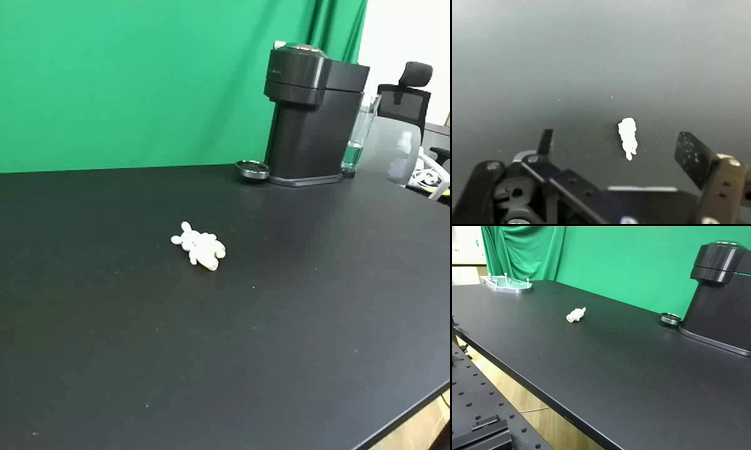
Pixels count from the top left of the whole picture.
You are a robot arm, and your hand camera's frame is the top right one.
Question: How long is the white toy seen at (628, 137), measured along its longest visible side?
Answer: ~0.102 m

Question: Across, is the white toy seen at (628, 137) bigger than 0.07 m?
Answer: No

